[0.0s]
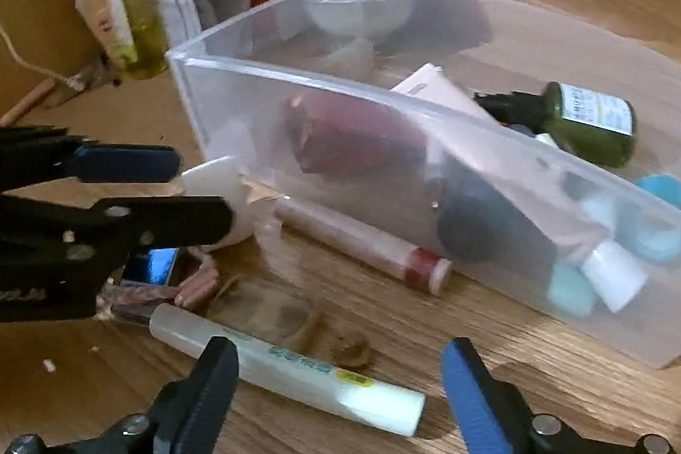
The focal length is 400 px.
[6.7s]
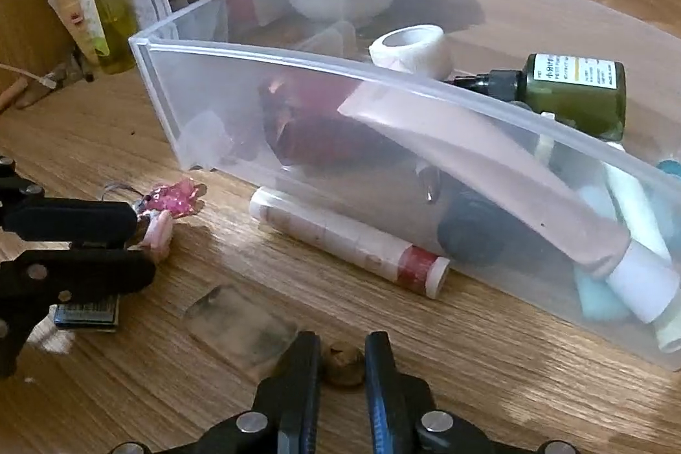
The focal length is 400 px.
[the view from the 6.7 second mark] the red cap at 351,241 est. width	0.6 in.
